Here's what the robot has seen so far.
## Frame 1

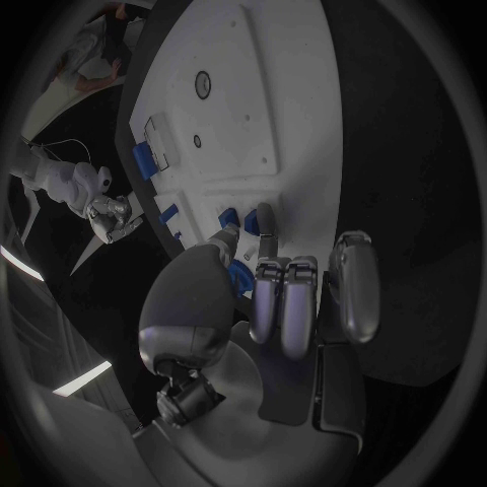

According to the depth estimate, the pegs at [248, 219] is 0.130 m from the camera.
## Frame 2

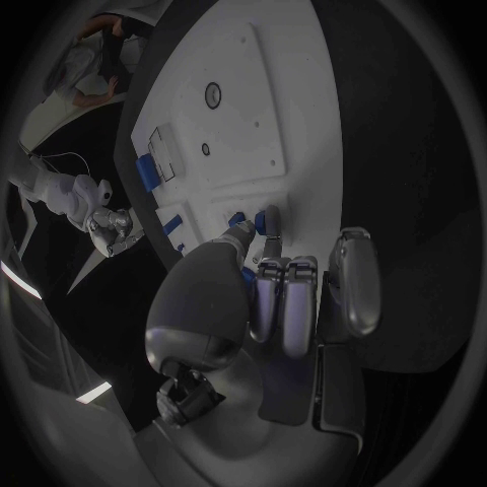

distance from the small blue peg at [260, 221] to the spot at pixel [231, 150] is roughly 0.066 m
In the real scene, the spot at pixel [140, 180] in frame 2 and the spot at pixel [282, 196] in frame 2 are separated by 0.411 m, point to point.
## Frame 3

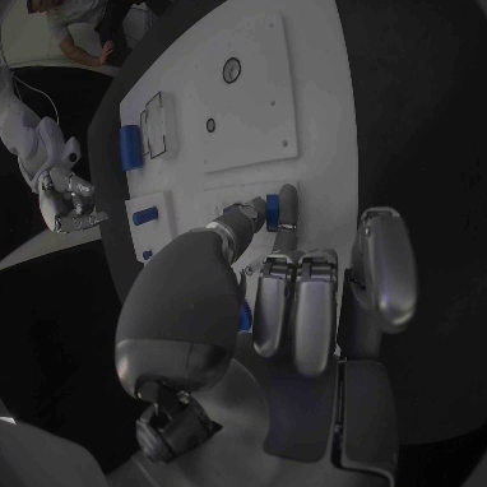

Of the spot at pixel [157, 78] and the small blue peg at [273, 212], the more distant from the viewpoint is the spot at pixel [157, 78].
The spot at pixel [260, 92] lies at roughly 0.130 m from the camera.
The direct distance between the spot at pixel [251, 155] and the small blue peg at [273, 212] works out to 0.051 m.
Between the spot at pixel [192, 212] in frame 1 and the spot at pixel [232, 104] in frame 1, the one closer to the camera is the spot at pixel [232, 104] in frame 1.
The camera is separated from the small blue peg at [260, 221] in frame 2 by 0.134 m.
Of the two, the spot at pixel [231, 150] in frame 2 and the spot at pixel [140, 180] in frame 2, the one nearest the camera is the spot at pixel [231, 150] in frame 2.
